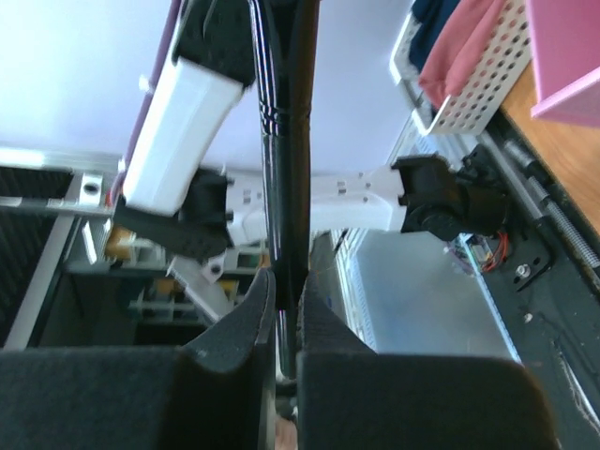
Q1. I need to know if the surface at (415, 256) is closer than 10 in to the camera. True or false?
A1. false

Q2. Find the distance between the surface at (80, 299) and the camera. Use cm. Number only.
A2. 425.0

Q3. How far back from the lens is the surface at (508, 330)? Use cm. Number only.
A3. 46.8

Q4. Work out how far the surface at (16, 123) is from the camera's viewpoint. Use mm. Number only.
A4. 692

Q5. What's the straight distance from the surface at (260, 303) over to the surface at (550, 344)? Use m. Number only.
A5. 0.422

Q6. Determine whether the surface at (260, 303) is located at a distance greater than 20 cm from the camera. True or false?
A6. false

